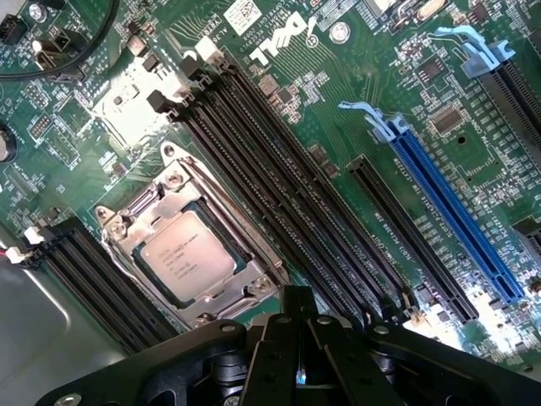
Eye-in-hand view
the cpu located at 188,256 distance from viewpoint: 17.2 centimetres.
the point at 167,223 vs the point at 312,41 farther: The point at 167,223.
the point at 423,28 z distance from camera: 12.9 centimetres.
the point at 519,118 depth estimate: 12.4 centimetres.
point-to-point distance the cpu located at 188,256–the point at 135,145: 6.2 centimetres.
